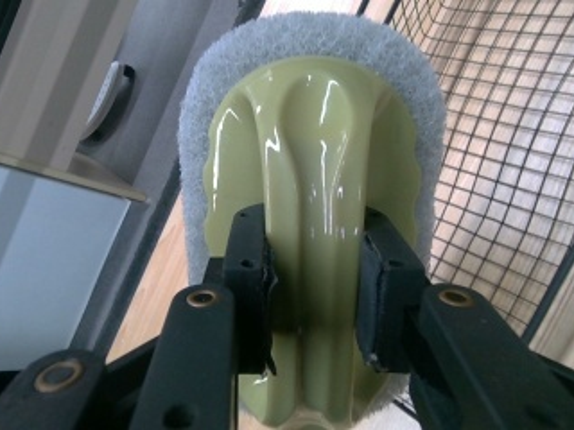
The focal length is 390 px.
From the viewpoint of this photo, the surface at x=417, y=266 is 3.1 in away.
The depth of the surface at x=404, y=289 is 3.1 in.
The direct distance between the surface at x=524, y=190 and the surface at x=15, y=257 works out to 52.7 in.
Along the camera's viewing axis, the surface at x=314, y=328 is 3.5 in out.
Subtracting the depth of the surface at x=130, y=387 from that of the surface at x=15, y=257 gives 42.6 in.
Seen from the camera, of the surface at x=524, y=190 and the surface at x=135, y=214 the further one is the surface at x=135, y=214.
The 3D distance between the surface at x=314, y=328 and the surface at x=130, y=387 comes to 1.6 in.
